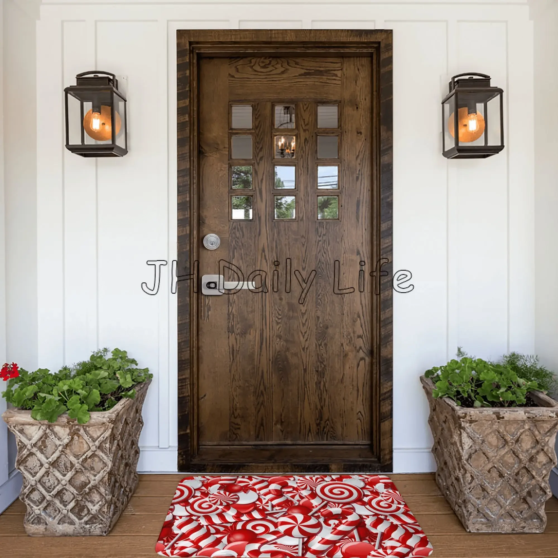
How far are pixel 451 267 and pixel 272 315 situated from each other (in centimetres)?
91

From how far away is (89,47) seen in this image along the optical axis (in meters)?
2.16

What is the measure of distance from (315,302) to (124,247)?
981 mm

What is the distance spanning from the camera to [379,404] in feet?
7.27

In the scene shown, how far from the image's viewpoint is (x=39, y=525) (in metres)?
1.71

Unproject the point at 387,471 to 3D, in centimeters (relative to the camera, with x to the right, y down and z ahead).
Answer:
(53, 93, 221)

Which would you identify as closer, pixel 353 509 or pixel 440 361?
pixel 353 509

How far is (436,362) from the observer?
2223 mm

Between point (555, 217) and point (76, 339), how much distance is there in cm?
230

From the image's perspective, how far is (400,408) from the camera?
7.29 ft

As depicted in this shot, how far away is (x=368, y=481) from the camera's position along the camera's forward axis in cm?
211

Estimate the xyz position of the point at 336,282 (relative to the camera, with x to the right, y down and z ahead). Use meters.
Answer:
(0.29, 0.02, 2.31)

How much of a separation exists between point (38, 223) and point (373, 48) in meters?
1.82

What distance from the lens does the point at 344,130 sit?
229cm

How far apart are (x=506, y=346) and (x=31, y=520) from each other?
2178mm

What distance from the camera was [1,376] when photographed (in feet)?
5.64

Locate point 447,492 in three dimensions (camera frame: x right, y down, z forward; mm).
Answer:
(708, 898, 1919)

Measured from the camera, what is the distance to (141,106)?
86.0 inches

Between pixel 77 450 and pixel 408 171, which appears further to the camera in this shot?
pixel 408 171

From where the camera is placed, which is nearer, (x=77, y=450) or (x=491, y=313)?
(x=77, y=450)

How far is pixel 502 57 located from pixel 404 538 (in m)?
2.16
